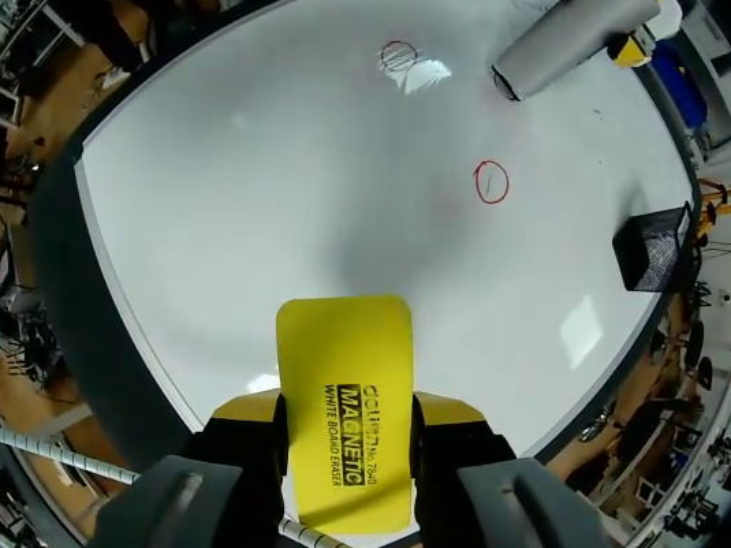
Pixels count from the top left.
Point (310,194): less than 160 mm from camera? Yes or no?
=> no
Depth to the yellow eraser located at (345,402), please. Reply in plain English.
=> Its depth is about 94 mm.
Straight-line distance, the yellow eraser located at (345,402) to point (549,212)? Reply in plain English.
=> It's about 253 mm.
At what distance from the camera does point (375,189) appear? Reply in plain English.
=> Close to 219 mm.
